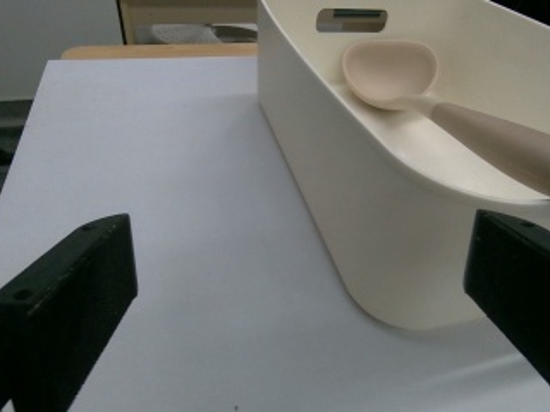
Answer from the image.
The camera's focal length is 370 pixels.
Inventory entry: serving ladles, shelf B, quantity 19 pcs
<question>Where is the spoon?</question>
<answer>In the cream bin</answer>
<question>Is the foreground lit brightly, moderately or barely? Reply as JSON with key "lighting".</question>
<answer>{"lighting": "moderately"}</answer>
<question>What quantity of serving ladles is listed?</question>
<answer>The listed quantity is 19 pcs.</answer>
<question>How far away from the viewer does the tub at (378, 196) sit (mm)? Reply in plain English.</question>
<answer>I'd estimate 147 mm.</answer>
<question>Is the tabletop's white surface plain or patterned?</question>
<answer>The white surface is plain.</answer>
